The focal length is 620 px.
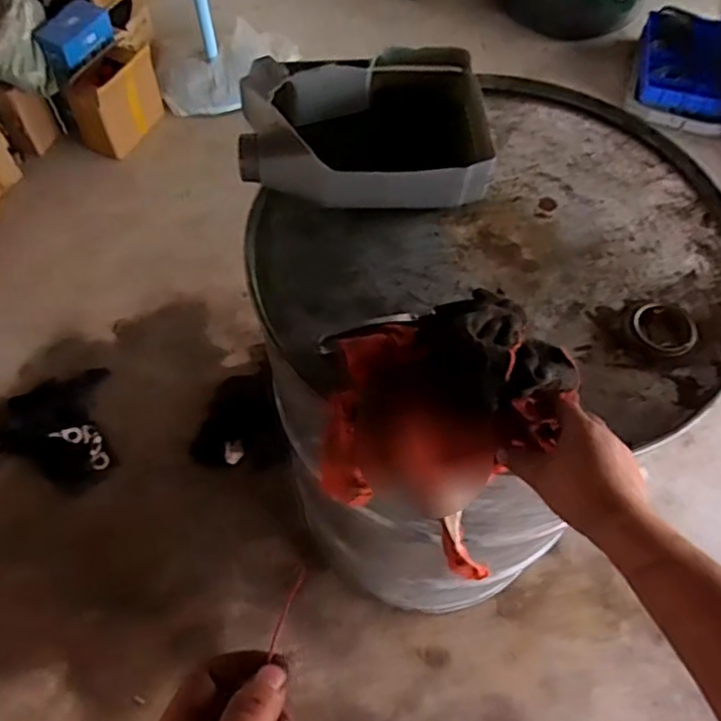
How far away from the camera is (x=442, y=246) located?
0.72 m

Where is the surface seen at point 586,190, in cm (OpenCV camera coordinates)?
(28.3, -21.3, 77.3)

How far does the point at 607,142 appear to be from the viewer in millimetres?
807

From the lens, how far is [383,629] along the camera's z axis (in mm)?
1294

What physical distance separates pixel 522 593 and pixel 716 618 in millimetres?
1065

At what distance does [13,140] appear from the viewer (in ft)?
6.36

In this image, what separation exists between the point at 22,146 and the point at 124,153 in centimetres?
30.7

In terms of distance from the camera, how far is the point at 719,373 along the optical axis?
2.094ft

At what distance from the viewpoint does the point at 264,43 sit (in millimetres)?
2187

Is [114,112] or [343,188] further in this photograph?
[114,112]

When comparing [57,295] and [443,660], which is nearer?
[443,660]

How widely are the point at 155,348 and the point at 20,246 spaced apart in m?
0.65

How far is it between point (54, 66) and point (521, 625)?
2.00 m

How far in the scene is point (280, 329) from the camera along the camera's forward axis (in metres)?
0.67

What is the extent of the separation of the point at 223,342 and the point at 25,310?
590 mm

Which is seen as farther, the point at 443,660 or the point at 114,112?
the point at 114,112

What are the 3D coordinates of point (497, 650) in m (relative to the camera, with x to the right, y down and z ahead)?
(0.288, 0.607, 1.294)

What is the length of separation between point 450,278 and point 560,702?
1038 millimetres

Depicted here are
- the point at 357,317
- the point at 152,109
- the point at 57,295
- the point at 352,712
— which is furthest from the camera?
the point at 152,109

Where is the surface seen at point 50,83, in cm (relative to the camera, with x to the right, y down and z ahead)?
(-93.0, -83.4, 185.4)

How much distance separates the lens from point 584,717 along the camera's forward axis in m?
1.27

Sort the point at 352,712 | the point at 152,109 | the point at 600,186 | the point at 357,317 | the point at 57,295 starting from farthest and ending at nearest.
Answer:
1. the point at 152,109
2. the point at 57,295
3. the point at 352,712
4. the point at 600,186
5. the point at 357,317

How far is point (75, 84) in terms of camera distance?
186.6 cm
